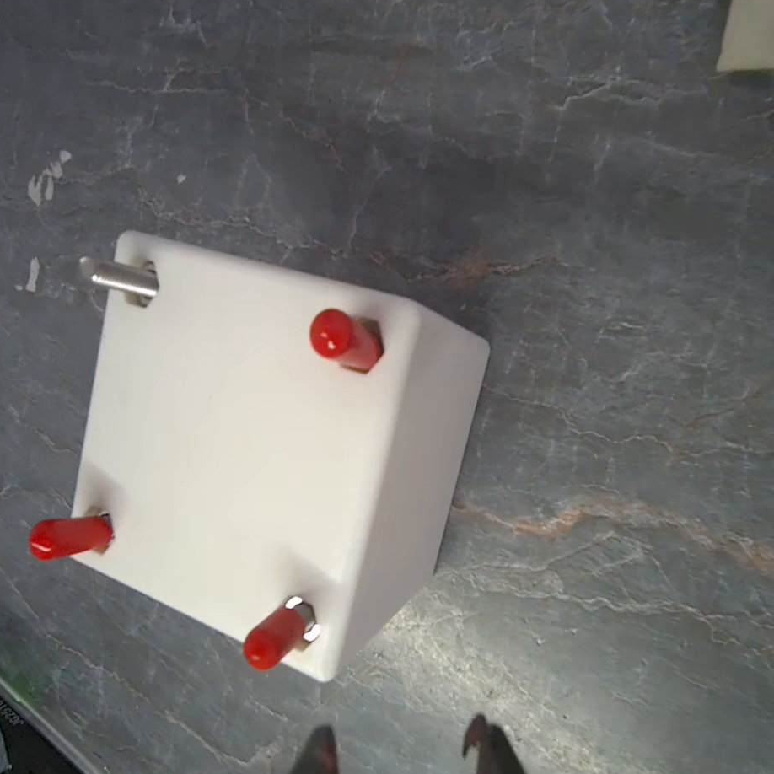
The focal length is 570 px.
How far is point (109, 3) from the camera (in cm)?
31.6
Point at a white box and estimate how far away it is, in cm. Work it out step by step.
Location: (270, 470)
Edges: (220, 629), (309, 274)
Apparent size = √((309 − 220)² + (629 − 274)²) = 366 px
Real size ≈ 10.6 cm
Depth = focal length × real size ÷ apparent size = 570 × 10.6 ÷ 366 = 16.5 cm
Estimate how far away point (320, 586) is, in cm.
16.8
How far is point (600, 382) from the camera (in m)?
0.242
